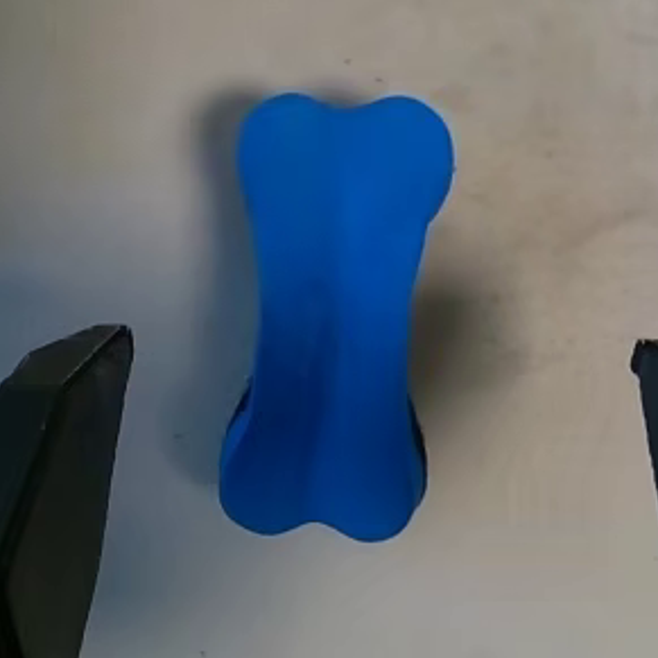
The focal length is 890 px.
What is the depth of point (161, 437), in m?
0.165
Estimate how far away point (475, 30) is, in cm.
16.2
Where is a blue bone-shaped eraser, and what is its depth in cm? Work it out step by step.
Location: (329, 329)
Edges: (326, 526), (347, 106)
Size in pixels = sqrt((347 - 326)^2 + (526 - 106)^2) = 421 px
Real size: about 6.9 cm
Distance from the camera = focal length * real size / size in pixels = 890 * 6.9 / 421 = 14.6 cm
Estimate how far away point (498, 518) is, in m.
0.164
